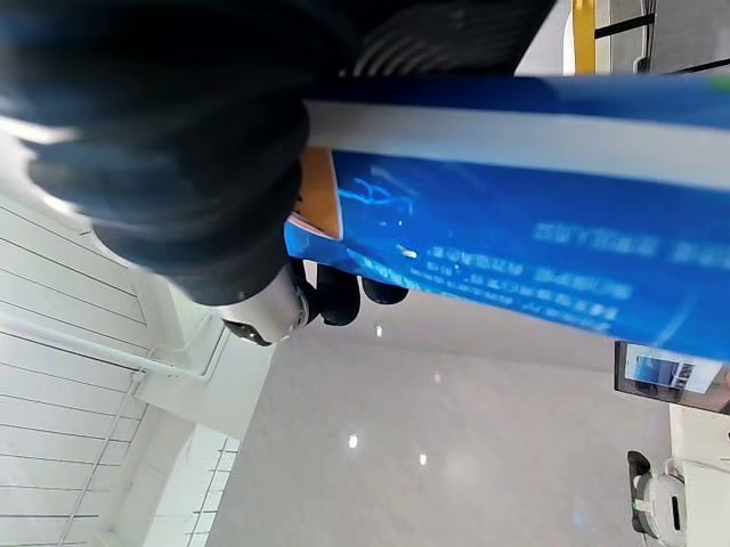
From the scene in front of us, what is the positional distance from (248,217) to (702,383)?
79.6cm

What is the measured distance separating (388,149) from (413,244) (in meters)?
0.023

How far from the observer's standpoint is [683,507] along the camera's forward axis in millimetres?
665

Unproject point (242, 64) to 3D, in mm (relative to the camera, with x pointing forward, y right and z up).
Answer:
(55, -16, 34)

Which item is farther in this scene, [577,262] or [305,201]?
[305,201]

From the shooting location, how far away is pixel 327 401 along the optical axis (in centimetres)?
163.5

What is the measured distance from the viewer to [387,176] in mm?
75

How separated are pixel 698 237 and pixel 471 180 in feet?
0.117

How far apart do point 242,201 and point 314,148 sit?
0.023 m

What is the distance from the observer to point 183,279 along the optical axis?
3.01 inches

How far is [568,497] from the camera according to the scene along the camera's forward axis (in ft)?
3.397

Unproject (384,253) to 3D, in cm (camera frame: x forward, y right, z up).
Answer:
(9.2, 1.0, 1.0)

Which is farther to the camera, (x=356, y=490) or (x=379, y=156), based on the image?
(x=356, y=490)

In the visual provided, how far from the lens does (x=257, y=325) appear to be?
0.099 metres

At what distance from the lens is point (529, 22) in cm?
6.8

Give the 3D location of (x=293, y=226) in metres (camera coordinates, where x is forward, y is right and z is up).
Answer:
(0.102, -0.015, 0.019)

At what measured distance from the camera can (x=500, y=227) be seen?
7.1 centimetres

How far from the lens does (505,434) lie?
3.885 ft

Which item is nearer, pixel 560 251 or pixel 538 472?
pixel 560 251

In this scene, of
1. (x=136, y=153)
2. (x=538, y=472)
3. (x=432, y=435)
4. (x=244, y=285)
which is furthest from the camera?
(x=432, y=435)

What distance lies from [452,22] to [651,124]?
4.0 cm

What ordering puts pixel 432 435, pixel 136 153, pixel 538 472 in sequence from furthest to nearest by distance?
pixel 432 435 > pixel 538 472 > pixel 136 153
